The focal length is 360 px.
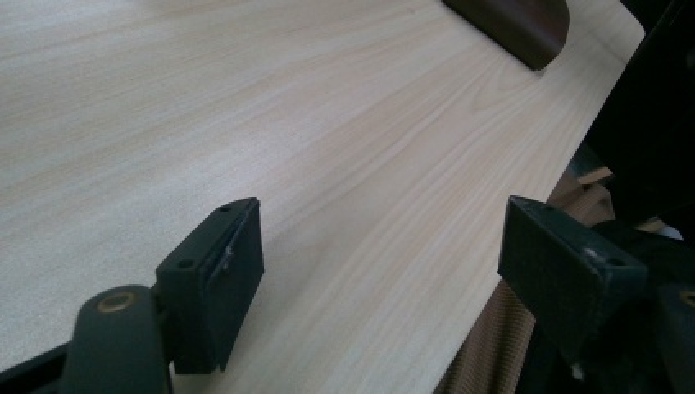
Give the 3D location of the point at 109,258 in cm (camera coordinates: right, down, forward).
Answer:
(-7.6, 1.9, 11.2)

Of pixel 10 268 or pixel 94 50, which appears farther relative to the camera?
pixel 94 50

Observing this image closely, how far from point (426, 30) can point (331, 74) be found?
9.7 cm

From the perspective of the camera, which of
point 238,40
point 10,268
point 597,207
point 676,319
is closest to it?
point 676,319

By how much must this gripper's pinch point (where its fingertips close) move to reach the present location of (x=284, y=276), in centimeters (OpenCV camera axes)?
(-3.3, 2.2, 2.0)

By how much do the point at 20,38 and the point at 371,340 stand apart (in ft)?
0.558

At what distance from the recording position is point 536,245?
8.2cm

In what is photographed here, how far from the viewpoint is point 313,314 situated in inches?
5.23

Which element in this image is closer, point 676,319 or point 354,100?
point 676,319

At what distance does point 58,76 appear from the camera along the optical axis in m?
0.128

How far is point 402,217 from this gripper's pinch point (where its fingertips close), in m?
0.057

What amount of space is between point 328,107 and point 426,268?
9.0cm

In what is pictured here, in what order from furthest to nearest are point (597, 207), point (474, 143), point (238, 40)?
point (597, 207), point (474, 143), point (238, 40)

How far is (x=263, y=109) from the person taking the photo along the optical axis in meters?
0.160

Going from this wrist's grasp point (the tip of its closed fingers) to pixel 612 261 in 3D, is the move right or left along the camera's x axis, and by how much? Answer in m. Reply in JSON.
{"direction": "right", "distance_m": 0.040}

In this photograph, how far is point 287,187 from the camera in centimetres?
14.9

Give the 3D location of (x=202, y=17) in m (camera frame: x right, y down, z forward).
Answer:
(-0.068, -0.085, 0.166)

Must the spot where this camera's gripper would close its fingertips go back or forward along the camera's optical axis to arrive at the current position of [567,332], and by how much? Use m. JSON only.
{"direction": "back", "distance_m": 0.041}

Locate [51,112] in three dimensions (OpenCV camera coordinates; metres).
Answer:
(-0.102, -0.029, 0.122)

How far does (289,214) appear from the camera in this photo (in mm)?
145

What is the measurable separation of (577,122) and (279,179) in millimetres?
256

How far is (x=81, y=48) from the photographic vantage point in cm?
13.6

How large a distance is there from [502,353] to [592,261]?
0.184 meters

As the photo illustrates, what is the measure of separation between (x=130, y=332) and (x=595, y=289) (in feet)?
0.266

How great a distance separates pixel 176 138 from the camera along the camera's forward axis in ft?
0.450

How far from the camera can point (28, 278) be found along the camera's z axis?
0.102 metres

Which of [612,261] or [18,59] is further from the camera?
[18,59]
